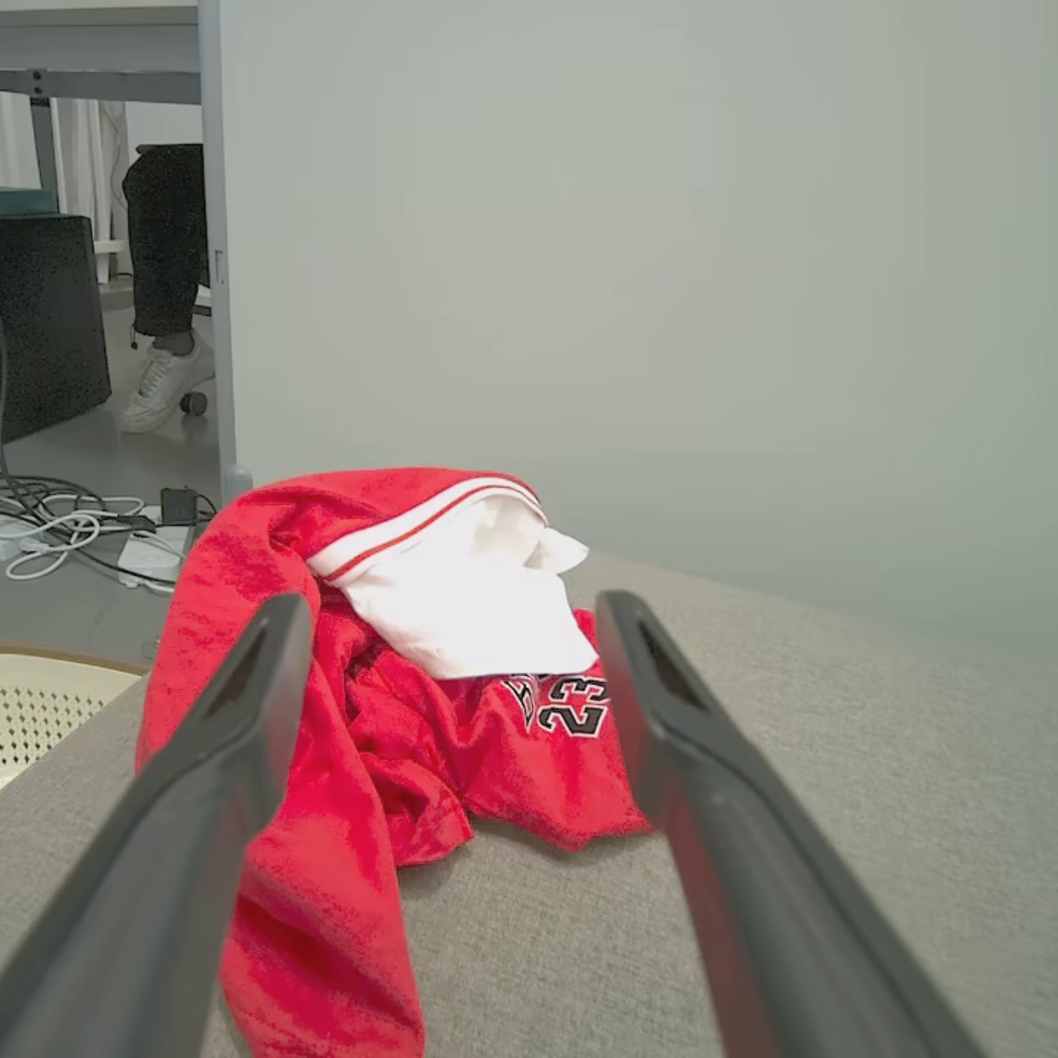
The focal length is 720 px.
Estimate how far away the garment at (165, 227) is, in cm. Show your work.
Physical span ≈ 40.5 cm
Edge pixels: (161, 144), (171, 333)
Span in pixels = √((171 - 161)² + (333 - 144)²) = 189 px
Depth = focal length · physical span / span in pixels = 720 · 40.5 / 189 = 154.3 cm
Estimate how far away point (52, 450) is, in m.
1.682
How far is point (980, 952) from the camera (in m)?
0.244
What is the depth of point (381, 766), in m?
0.262
